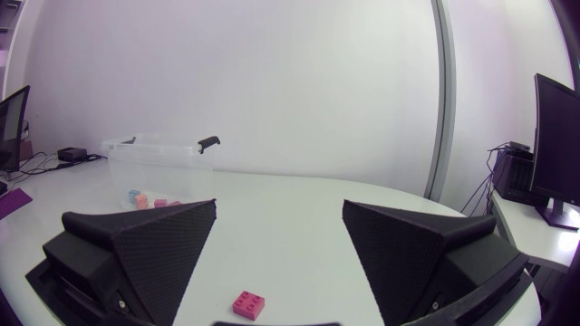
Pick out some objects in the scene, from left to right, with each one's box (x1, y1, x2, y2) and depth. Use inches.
- clear plastic bin: [102, 134, 219, 210]; 14.4 in
- pink toy brick: [135, 194, 149, 209]; 15.7 in
- pink toy brick: [232, 291, 265, 321]; 8.1 in

